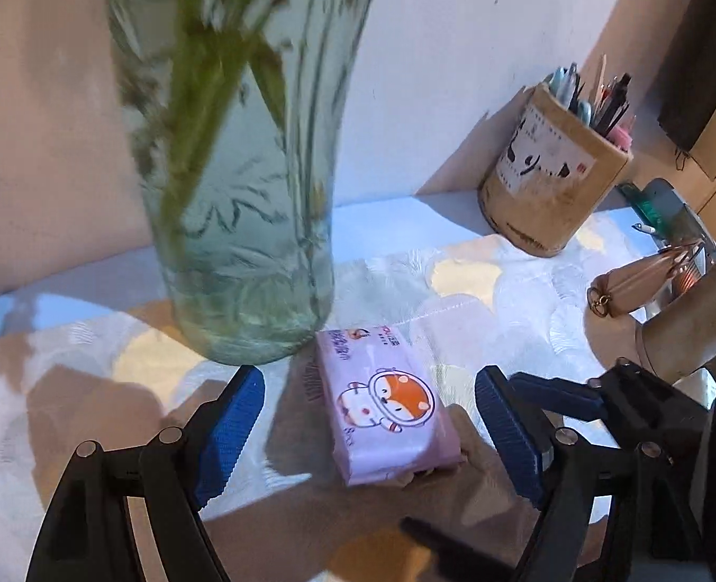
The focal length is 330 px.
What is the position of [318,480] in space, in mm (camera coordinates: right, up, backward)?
(-19, -89, -135)

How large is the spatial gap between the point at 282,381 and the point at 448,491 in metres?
0.10

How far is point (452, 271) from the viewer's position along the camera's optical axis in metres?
0.22

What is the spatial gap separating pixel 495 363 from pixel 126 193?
0.790 feet

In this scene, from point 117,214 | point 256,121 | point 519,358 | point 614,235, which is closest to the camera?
point 256,121

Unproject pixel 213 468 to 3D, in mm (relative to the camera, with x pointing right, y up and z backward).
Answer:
(-39, -48, -72)

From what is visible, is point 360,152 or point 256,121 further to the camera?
point 360,152

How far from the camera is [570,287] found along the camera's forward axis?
0.23 m

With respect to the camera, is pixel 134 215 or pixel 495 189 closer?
pixel 134 215

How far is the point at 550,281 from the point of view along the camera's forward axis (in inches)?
9.26

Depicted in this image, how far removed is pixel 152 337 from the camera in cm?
15.3

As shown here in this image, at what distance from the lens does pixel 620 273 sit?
21.4cm

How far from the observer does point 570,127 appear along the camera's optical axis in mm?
171

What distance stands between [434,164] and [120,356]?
0.807ft

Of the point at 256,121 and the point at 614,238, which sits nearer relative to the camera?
the point at 256,121

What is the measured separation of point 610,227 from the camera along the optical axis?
0.32 m

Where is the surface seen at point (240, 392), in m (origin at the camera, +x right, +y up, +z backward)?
(-0.039, -0.033, -0.099)

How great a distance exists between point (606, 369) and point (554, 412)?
0.08 meters

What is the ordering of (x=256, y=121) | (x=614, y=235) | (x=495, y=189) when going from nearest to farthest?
(x=256, y=121) → (x=495, y=189) → (x=614, y=235)

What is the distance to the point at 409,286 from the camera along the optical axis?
0.689ft

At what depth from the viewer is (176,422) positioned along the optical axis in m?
0.13

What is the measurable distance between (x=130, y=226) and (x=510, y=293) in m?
0.26

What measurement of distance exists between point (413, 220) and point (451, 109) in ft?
0.29
